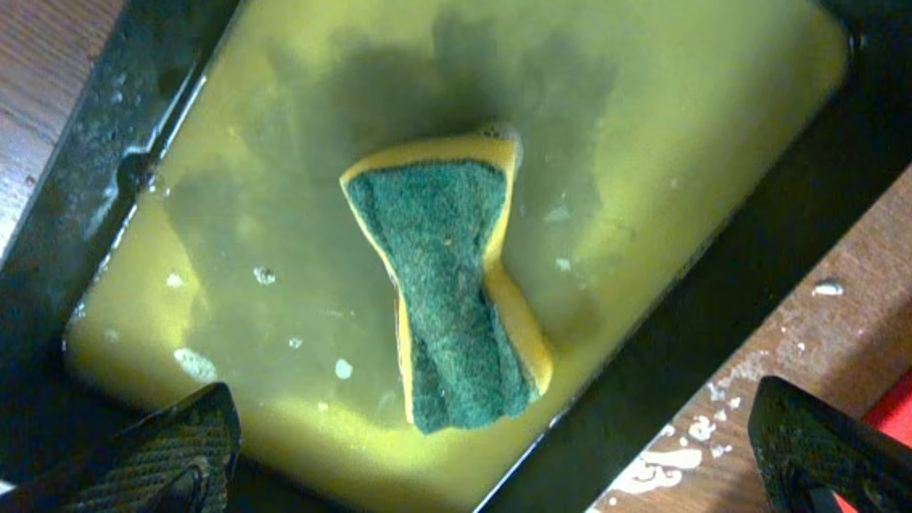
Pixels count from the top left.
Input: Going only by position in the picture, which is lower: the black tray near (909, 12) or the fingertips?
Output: The fingertips are lower in the picture.
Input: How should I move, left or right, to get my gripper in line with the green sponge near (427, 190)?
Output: To line up with the green sponge near (427, 190), the gripper must shift left.
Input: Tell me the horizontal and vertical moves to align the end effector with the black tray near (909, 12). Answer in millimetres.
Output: In the plane at right angles to the fingers, the tool must move to align with the black tray near (909, 12) by 115 millimeters to the right and 62 millimeters up.
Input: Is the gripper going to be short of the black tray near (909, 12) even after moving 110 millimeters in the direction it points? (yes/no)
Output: no
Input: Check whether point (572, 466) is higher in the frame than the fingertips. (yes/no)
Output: No.
